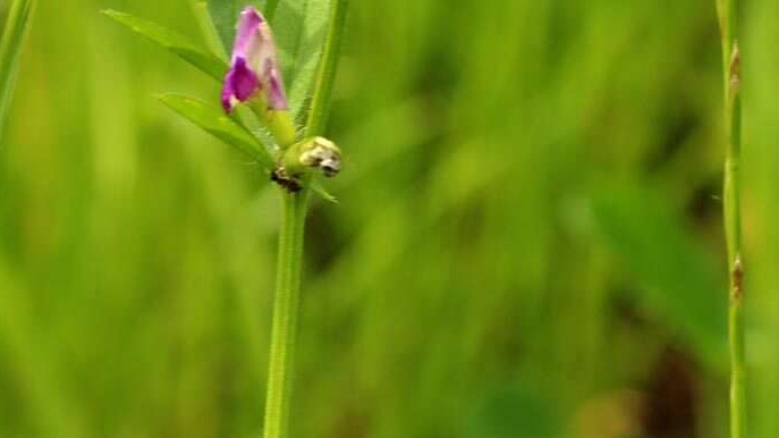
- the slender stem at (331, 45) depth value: 37.0 cm
